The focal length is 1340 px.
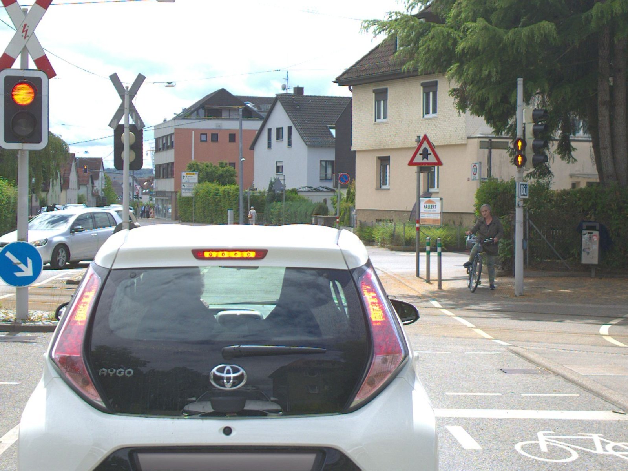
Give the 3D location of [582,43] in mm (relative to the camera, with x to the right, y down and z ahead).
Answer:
(5118, -3628, 25702)

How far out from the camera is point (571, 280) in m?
27.8

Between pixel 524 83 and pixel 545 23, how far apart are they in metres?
2.11

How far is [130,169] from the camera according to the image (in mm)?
29926

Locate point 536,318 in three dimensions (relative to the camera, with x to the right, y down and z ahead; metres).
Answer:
(3.59, 1.33, 21.78)

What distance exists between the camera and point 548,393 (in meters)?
12.3

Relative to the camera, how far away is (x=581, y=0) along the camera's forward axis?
2703cm

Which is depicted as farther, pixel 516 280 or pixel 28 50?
pixel 516 280

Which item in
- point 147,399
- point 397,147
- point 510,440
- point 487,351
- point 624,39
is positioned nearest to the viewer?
point 147,399

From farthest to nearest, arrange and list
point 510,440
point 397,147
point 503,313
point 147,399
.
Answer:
point 397,147 → point 503,313 → point 510,440 → point 147,399

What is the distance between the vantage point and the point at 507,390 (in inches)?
487

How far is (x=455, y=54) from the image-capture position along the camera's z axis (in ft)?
87.7

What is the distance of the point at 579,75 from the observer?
94.0ft

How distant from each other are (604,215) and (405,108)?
27.7m

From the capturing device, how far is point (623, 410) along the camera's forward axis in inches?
436

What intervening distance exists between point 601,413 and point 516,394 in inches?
50.7

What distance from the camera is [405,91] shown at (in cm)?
5519

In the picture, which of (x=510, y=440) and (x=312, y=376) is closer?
(x=312, y=376)

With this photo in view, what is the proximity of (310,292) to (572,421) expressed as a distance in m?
5.73

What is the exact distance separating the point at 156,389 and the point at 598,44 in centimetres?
2465

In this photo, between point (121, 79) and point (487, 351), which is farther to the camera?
point (121, 79)

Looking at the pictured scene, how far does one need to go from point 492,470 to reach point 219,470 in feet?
12.0

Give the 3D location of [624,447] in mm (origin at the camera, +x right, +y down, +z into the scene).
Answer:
(2143, 1455, 9333)
